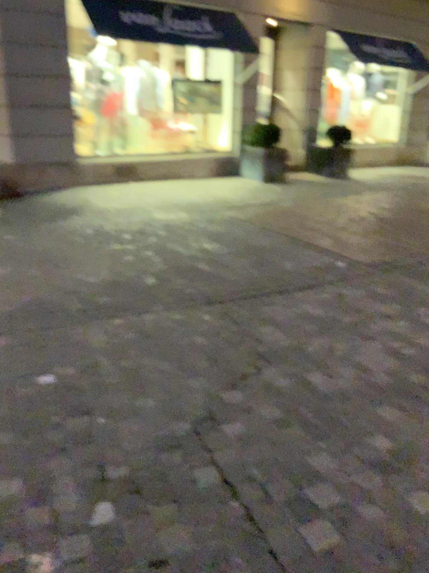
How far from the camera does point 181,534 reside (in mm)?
1543

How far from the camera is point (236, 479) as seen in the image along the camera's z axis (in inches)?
70.2

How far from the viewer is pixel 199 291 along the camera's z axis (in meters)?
3.61

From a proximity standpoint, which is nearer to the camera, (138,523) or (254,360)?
(138,523)

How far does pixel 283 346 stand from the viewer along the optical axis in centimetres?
281

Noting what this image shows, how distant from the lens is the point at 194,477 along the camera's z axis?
1790 mm

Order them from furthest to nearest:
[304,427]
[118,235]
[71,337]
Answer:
[118,235], [71,337], [304,427]

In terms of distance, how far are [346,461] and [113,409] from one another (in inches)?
39.8

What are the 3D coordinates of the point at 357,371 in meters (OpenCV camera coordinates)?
(0.76, 0.48, 2.56)

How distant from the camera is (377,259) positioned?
451 centimetres

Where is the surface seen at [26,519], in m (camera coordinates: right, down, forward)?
(-0.61, 0.78, 1.59)

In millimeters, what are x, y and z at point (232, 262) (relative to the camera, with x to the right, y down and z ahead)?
(167, -163, 4293)

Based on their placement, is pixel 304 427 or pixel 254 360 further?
pixel 254 360

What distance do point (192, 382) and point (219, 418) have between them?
317mm

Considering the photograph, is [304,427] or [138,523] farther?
[304,427]

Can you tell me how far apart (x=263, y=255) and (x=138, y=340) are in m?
2.00

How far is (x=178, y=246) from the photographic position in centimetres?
466

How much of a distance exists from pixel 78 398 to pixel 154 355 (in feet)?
1.73

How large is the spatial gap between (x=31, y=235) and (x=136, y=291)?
182 centimetres

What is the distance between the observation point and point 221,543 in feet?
4.97

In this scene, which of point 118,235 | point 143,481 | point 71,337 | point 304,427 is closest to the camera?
point 143,481

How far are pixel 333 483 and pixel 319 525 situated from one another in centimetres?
21

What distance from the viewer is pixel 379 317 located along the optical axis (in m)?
3.25
